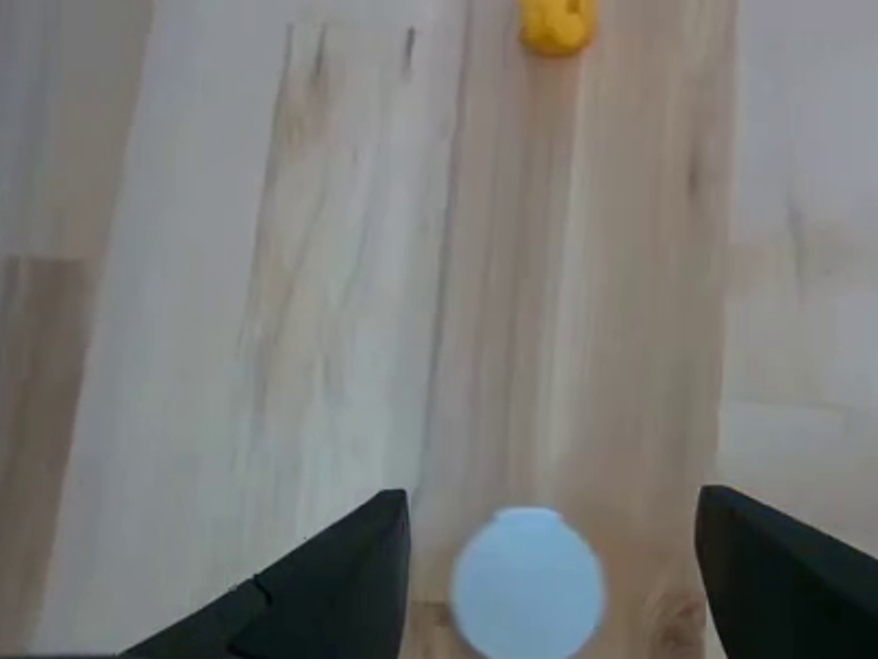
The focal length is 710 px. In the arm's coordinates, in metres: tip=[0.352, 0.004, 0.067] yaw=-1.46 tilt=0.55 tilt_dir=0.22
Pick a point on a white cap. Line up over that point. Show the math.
White cap: pixel (527, 579)
Going straight down, the gripper lands at: (550, 523)
Error right in the picture ≈ -0.004 m
Error up in the picture ≈ -0.010 m
Picture right, in the arm's axes = (cos(yaw), sin(yaw)) = (cos(-1.46), sin(-1.46)) = (0.111, -0.994)
Picture up, in the arm's axes = (-sin(yaw), cos(yaw)) = (0.994, 0.111)
Move = error right · picture right + error up · picture up = -0.004 · (0.111, -0.994) + (-0.010) · (0.994, 0.111) = (-0.010, 0.003) m
Goal = tip + move = (0.352, 0.004) + (-0.010, 0.003) = (0.342, 0.007) m
Length of the move = √((-0.010)² + 0.003²) = 0.010 m
Lined up before moving (within 0.02 m)? 0.010 < 0.02, so yes
